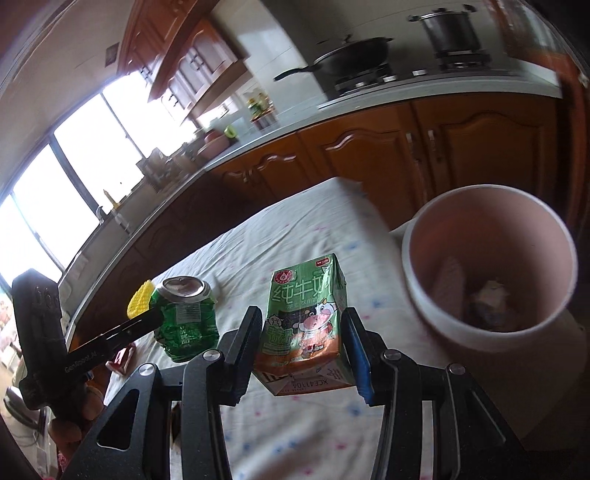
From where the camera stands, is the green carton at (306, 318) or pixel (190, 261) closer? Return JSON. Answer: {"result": "green carton at (306, 318)"}
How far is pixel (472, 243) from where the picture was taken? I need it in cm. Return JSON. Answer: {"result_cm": 26}
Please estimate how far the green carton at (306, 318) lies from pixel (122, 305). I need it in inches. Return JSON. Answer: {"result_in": 61}
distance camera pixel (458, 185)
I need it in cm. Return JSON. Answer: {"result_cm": 57}
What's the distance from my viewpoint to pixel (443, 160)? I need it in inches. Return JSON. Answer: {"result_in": 21}
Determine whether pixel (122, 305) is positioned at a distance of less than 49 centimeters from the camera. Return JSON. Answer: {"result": false}
